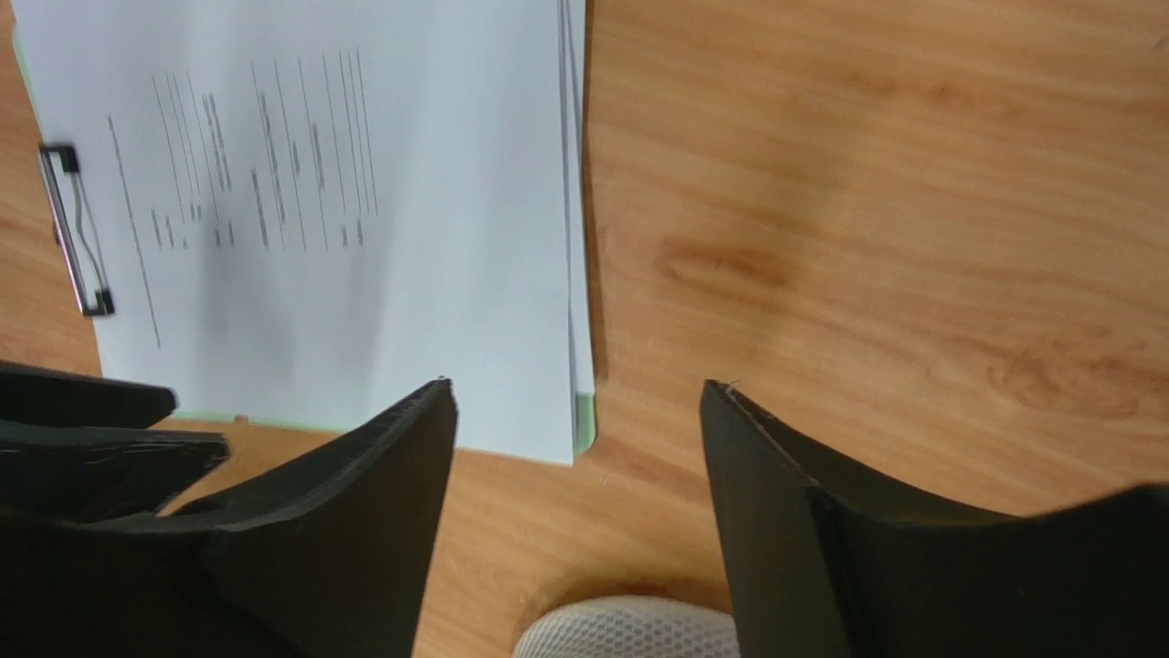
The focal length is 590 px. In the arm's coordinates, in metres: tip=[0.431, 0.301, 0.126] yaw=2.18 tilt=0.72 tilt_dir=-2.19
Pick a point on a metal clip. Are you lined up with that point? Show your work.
Metal clip: at (75, 233)
Where the gripper would land, going straight down: (649, 315)
Gap right in the picture ≈ -0.334 m
Gap up in the picture ≈ 0.034 m
Picture right, in the arm's axes = (cos(yaw), sin(yaw)) = (cos(2.18), sin(2.18)) = (-0.572, 0.820)
Picture up, in the arm's axes = (-sin(yaw), cos(yaw)) = (-0.820, -0.572)
Move = gap right × picture right + gap up × picture up = -0.334 × (-0.572, 0.820) + 0.034 × (-0.820, -0.572) = (0.163, -0.293) m
New position = tip + move = (0.431, 0.301) + (0.163, -0.293) = (0.594, 0.008) m
Distance to move = √(0.163² + (-0.293)²) = 0.335 m
Lined up (within 0.02 m)? 0.335 ≥ 0.02, so no
